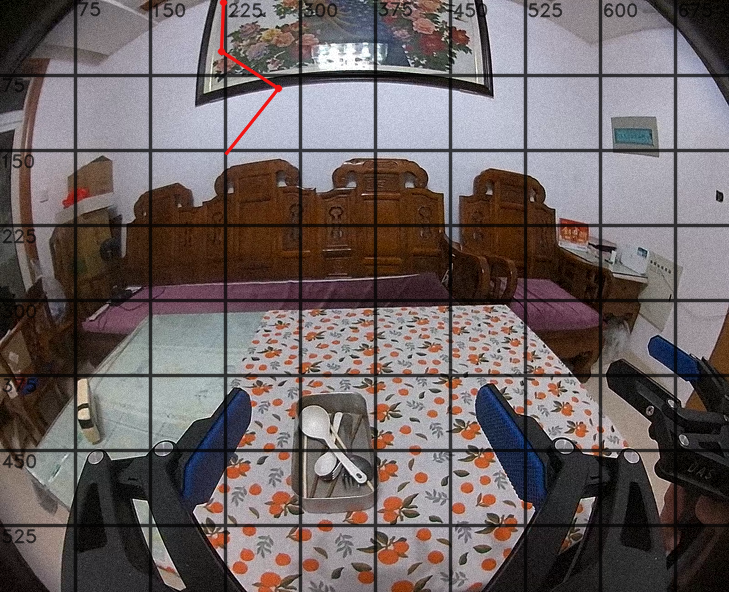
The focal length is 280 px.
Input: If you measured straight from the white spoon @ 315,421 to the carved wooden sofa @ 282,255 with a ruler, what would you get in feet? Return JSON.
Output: {"value_ft": 3.9}
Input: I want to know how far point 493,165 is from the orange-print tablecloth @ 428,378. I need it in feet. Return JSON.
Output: {"value_ft": 4.7}
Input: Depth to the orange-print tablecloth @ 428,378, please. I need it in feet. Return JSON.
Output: {"value_ft": 2.0}
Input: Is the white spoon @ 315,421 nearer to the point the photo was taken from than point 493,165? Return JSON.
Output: {"value": true}
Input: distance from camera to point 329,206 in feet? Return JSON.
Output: {"value_ft": 4.7}
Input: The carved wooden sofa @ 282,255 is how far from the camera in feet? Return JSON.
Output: {"value_ft": 4.9}
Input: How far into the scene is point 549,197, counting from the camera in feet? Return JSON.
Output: {"value_ft": 4.7}
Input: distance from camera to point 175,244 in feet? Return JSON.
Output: {"value_ft": 4.7}
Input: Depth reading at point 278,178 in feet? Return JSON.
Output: {"value_ft": 4.6}
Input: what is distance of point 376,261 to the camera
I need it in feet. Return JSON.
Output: {"value_ft": 4.9}
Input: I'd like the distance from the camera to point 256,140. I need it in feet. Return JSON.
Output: {"value_ft": 4.3}
